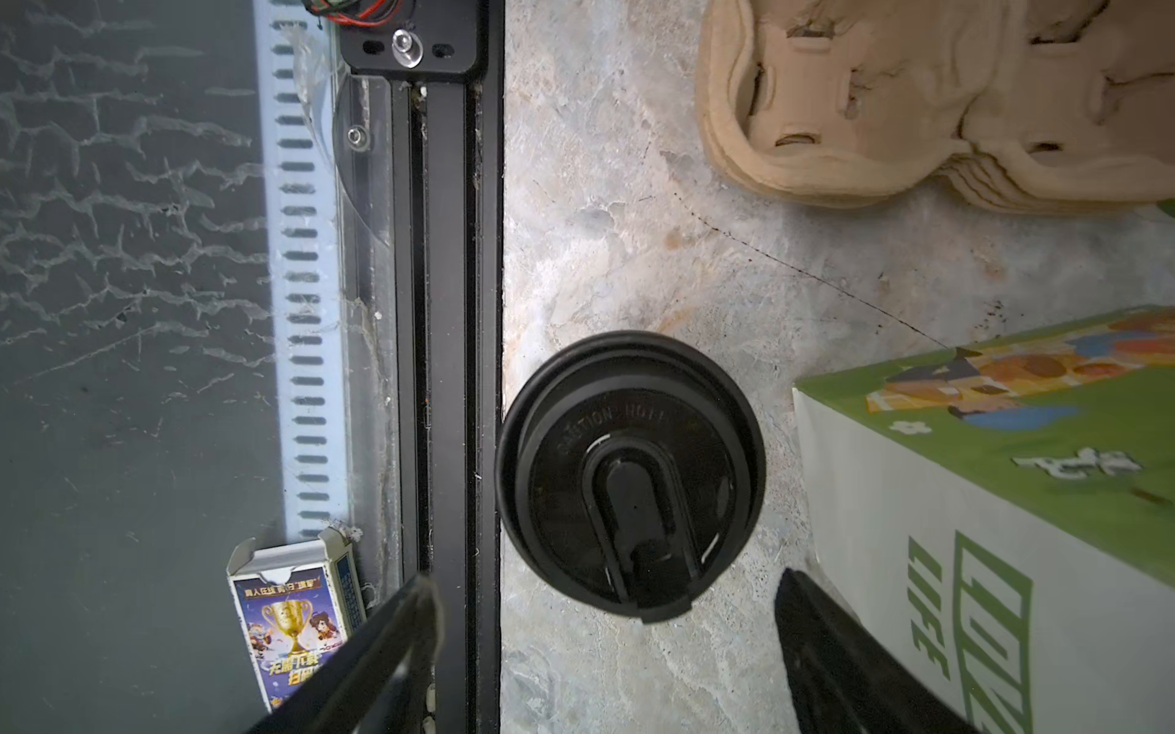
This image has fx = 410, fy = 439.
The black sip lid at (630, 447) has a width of 8.0 cm.
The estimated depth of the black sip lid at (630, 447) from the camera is 12.1 cm.
